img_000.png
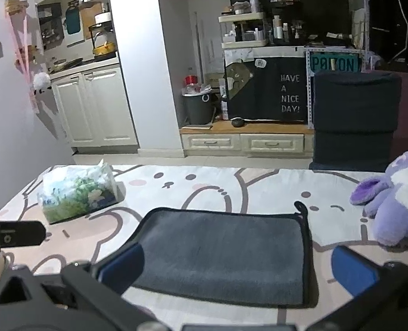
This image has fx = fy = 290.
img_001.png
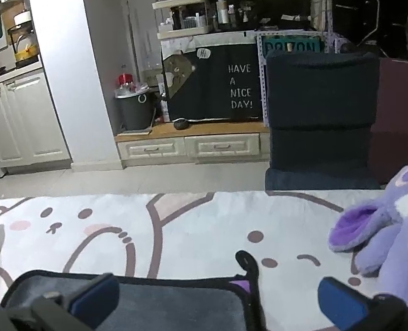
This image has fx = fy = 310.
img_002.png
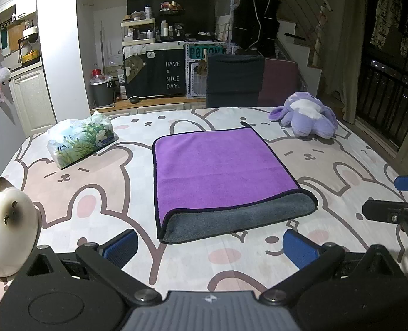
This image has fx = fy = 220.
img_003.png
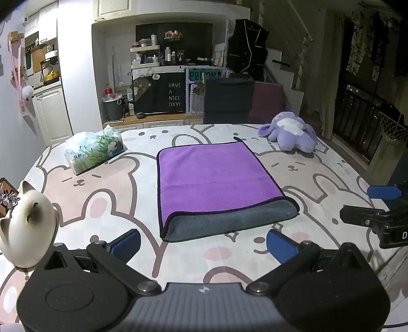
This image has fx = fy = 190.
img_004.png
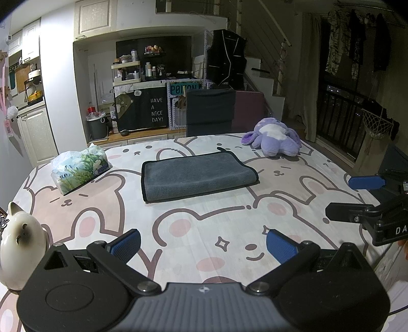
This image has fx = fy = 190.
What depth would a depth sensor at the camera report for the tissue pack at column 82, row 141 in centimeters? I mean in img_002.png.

48.5 cm

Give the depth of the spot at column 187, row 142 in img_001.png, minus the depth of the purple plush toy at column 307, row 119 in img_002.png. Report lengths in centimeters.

145.3 cm

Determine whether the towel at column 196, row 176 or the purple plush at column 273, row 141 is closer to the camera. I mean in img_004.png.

the towel

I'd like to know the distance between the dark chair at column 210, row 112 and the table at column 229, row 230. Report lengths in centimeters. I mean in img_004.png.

113.4 cm

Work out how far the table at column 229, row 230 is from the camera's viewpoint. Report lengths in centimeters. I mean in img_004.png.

38.1 cm

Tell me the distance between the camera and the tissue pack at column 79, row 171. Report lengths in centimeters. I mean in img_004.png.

45.3 cm

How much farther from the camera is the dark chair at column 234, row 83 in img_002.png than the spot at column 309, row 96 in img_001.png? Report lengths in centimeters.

38.6 cm

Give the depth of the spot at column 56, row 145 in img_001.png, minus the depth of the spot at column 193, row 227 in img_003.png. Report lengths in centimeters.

193.6 cm

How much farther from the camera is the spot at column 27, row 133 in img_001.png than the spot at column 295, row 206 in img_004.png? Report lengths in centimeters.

181.2 cm

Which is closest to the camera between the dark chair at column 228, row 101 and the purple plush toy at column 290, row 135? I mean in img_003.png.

the purple plush toy

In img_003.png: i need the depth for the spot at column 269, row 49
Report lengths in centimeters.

169.8 cm

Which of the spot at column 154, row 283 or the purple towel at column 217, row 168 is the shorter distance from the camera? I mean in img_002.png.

the spot at column 154, row 283

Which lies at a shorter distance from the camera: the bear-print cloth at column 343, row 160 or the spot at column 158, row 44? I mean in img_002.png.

the bear-print cloth at column 343, row 160

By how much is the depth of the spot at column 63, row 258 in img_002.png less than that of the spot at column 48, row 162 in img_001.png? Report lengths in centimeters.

230.0 cm

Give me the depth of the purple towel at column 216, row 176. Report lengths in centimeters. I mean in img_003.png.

48.2 cm

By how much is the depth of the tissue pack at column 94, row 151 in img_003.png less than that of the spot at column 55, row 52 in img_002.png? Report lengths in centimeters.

108.3 cm

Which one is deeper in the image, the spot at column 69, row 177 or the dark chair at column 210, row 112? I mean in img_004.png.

the dark chair at column 210, row 112

